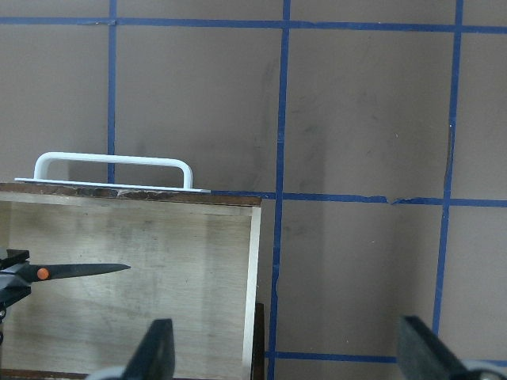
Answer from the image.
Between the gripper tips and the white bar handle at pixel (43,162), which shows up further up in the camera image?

the white bar handle at pixel (43,162)

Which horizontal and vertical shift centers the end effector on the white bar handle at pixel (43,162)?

26.2 cm to the left, 6.5 cm up

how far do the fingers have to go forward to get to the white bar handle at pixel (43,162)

27.8 cm

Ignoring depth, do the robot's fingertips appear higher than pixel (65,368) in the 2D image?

yes

